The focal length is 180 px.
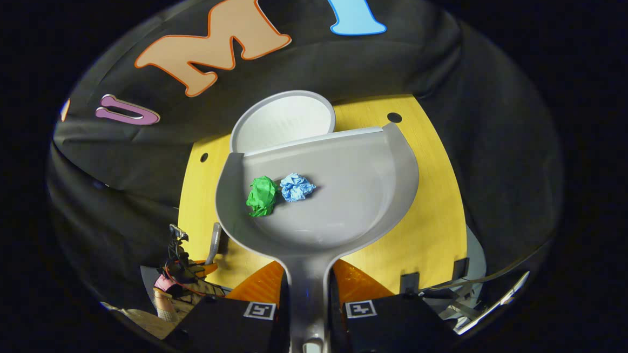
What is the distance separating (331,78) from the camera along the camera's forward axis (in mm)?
485

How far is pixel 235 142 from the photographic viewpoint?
1.164 feet

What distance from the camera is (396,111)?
1.916ft

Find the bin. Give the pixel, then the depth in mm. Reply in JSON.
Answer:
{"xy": [284, 118], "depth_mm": 408}

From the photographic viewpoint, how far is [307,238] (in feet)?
0.514

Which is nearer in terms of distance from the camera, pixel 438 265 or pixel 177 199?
pixel 438 265

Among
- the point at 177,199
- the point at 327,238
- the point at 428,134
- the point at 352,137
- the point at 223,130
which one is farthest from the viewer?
the point at 177,199

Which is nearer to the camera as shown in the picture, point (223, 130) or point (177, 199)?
point (223, 130)

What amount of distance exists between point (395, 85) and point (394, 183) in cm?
58.0

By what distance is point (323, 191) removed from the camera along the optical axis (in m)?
0.178

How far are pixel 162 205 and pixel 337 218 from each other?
1.191 meters

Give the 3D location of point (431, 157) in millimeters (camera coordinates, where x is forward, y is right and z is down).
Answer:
(478, 394, -78)

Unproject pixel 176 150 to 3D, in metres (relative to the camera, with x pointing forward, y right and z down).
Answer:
(0.707, -0.740, -0.175)

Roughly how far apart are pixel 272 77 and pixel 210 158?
0.516 m

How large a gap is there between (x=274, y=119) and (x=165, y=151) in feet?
2.362

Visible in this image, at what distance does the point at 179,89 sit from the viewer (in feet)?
1.200

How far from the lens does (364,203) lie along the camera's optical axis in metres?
0.163

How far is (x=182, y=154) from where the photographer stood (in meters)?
0.755

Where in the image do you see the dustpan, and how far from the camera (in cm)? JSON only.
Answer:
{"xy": [332, 202], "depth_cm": 17.1}
